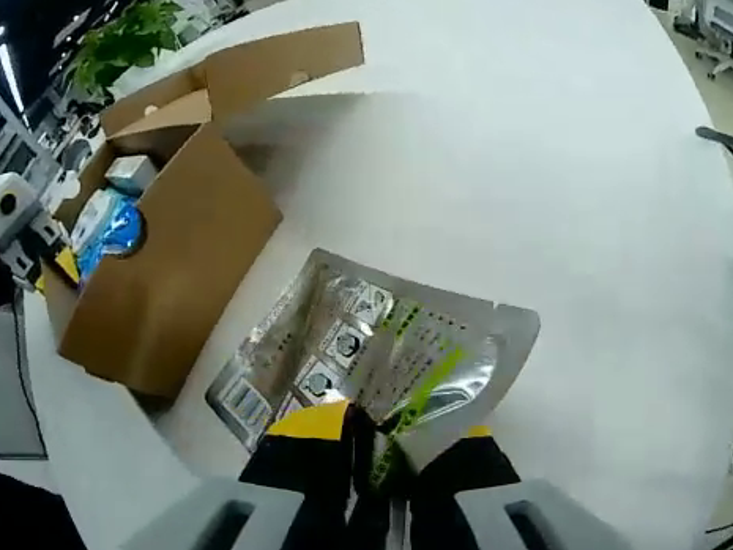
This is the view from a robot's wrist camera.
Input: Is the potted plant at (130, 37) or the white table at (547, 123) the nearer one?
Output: the white table
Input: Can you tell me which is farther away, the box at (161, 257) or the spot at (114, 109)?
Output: the spot at (114, 109)
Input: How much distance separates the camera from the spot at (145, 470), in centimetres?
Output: 16.2 cm
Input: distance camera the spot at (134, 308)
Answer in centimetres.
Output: 14.8 cm
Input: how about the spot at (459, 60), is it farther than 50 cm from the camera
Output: nope
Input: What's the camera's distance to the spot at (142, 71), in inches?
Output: 24.2 in
